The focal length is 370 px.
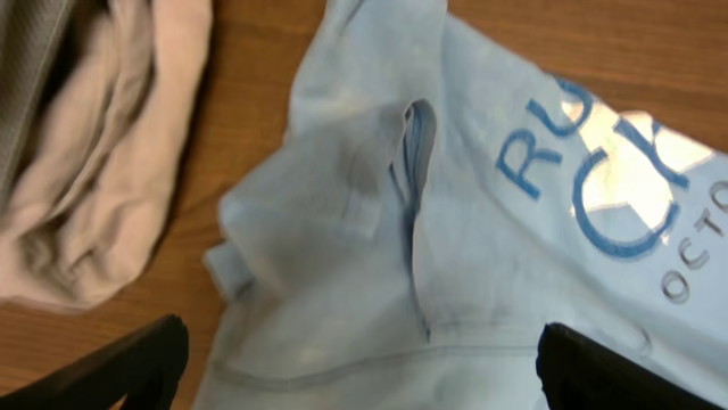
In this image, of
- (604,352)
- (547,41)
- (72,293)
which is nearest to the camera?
(604,352)

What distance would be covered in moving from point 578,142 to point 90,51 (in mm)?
234

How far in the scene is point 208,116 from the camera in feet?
0.67

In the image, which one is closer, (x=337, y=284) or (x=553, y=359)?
(x=553, y=359)

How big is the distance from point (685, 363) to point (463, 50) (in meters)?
0.20

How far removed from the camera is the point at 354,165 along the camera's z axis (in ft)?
0.62

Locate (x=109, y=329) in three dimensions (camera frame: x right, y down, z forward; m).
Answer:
(-0.141, 0.068, 0.201)

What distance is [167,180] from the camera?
0.594 feet

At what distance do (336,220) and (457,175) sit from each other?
6.7cm

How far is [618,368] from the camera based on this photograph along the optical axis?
0.07 m

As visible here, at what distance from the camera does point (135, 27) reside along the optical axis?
16.1cm

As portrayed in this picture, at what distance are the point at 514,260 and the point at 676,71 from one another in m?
0.14

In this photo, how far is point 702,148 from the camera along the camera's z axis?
0.20 m

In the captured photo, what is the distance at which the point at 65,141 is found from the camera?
155mm

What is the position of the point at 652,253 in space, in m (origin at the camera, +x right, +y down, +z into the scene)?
(0.154, 0.026, 0.197)

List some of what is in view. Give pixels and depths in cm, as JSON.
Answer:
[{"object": "shirt", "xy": [340, 228], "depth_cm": 18.8}]

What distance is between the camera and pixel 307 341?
0.581 feet

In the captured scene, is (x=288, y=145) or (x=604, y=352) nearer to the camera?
(x=604, y=352)
